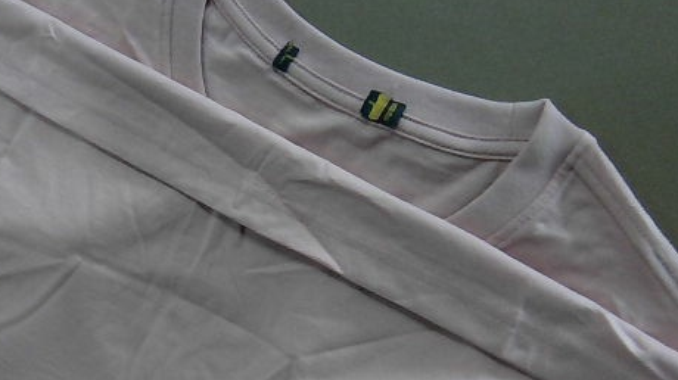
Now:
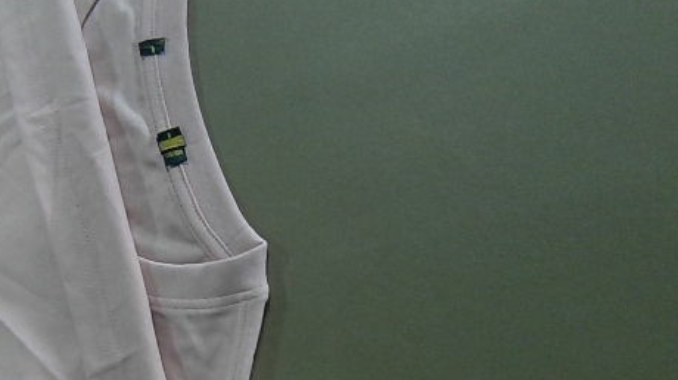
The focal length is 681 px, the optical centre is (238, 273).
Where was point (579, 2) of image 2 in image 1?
out of view
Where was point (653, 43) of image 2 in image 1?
out of view
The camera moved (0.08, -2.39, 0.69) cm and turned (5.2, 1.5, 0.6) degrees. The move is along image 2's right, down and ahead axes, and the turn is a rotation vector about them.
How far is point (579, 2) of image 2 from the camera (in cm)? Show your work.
In image 1: out of view, so can't triangulate
Depth ≈ 27.2 cm
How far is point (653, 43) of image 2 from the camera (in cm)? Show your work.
In image 1: out of view, so can't triangulate
Depth ≈ 26.3 cm
